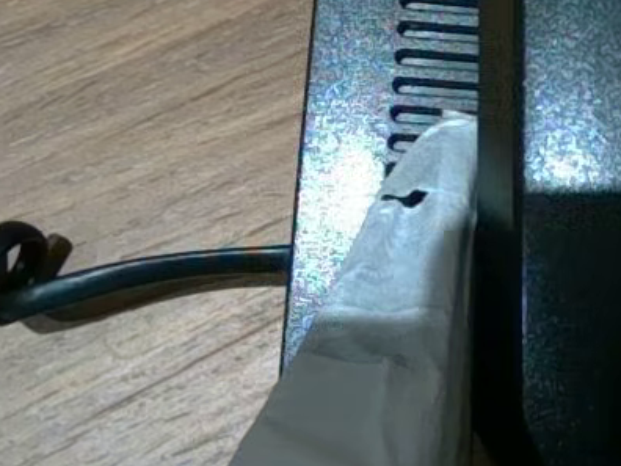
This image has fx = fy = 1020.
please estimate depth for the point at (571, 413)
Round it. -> 0.09m.
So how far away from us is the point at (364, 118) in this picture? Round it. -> 0.16m.
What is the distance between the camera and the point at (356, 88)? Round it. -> 0.16m.
